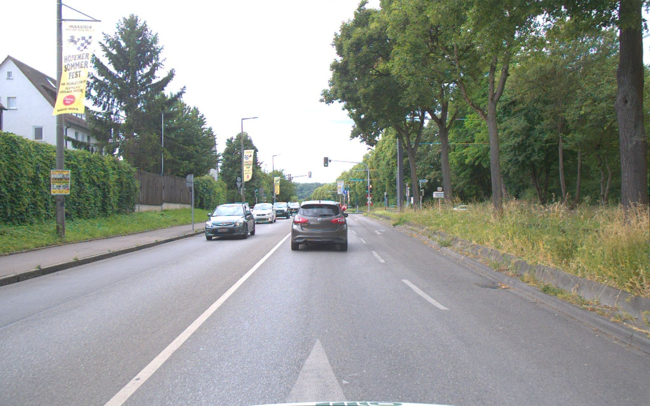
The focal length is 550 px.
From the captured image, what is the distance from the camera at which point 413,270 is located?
1220cm

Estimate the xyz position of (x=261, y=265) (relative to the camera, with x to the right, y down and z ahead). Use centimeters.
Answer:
(-163, 149, 1297)

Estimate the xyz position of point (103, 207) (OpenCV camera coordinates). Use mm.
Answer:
(-11369, 379, 27328)

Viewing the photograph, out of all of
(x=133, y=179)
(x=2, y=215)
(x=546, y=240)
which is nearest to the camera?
(x=546, y=240)

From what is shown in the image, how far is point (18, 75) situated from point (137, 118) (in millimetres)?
13834

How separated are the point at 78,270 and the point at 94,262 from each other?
6.89 ft

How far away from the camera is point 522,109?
46567 millimetres

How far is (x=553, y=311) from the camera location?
7.80 m

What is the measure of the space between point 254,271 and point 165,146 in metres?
34.4

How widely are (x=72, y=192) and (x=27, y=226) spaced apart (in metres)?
3.94

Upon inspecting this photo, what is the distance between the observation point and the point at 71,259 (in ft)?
48.8

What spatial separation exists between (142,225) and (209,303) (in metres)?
22.5

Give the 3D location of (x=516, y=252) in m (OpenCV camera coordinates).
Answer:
(4.02, 1.10, 11.83)

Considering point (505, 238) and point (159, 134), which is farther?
point (159, 134)

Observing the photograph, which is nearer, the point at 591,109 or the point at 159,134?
the point at 591,109

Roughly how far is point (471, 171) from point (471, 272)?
1974 inches

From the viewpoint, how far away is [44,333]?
6.70 meters

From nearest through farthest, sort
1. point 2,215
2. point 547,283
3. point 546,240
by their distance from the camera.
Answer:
point 547,283 → point 546,240 → point 2,215

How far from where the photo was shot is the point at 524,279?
10077 millimetres

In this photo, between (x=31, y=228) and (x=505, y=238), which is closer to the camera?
(x=505, y=238)

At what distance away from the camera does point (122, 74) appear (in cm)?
4103

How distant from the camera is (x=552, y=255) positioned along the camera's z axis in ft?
33.4

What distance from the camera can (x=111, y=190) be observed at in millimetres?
27904
